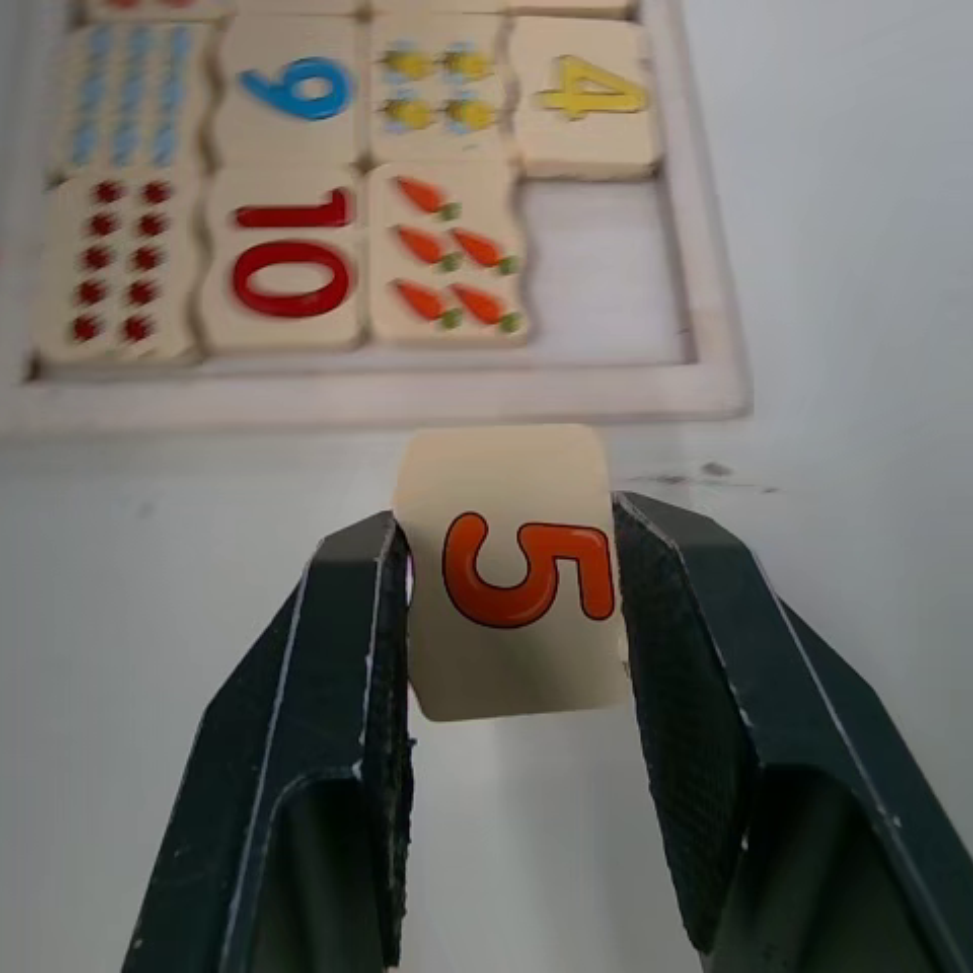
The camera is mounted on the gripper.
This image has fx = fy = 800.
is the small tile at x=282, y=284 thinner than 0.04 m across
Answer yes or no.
yes

